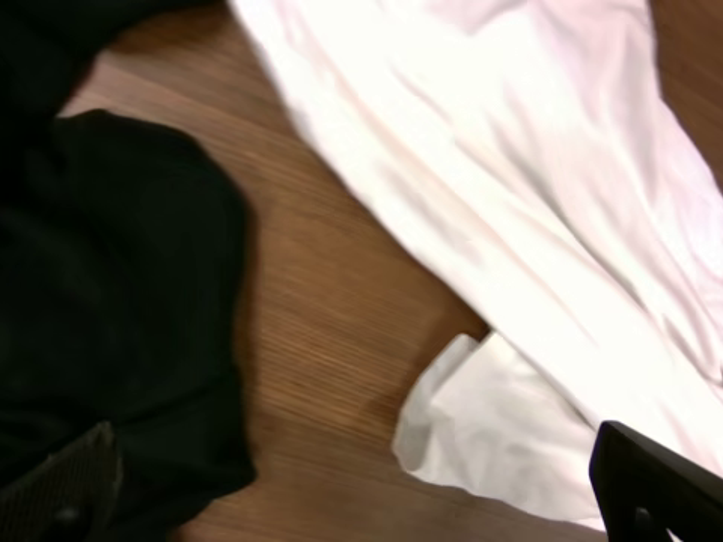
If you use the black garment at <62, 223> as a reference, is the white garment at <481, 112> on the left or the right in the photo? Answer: right
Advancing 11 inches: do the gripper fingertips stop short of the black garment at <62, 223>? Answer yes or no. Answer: no
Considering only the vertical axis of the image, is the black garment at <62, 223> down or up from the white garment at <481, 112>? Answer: down
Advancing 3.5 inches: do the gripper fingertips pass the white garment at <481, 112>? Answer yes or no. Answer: no
